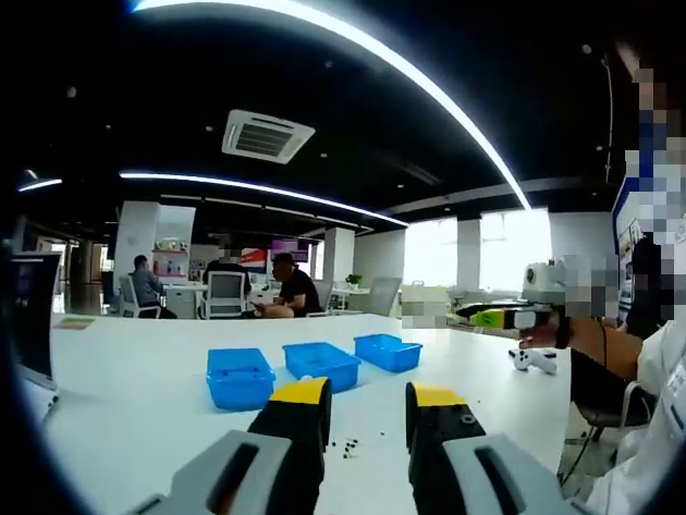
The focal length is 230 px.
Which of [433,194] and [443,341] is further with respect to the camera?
[433,194]

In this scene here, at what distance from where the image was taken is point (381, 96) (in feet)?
6.061

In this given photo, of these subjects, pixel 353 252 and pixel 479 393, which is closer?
pixel 479 393

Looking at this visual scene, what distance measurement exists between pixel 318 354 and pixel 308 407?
0.509m

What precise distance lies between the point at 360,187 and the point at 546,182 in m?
3.415

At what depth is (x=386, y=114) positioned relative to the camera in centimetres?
213.2

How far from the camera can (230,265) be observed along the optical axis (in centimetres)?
246.9

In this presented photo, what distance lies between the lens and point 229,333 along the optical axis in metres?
0.737

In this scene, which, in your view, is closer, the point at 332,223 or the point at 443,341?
the point at 443,341

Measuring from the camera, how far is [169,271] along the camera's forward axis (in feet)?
9.721

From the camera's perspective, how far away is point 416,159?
3003 millimetres

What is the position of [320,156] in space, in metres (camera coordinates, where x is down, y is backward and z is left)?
(-1.422, -3.001, 0.330)

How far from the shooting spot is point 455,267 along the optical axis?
4.527m

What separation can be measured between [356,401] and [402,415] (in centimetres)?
9.1

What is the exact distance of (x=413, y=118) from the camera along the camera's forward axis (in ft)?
6.984

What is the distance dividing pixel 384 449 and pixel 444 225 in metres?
5.207

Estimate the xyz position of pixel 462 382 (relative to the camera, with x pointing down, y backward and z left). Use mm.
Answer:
(276, -407, -263)

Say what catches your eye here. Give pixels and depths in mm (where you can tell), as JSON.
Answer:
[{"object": "white controller", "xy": [534, 360], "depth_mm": 396}, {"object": "person", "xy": [650, 355]}]
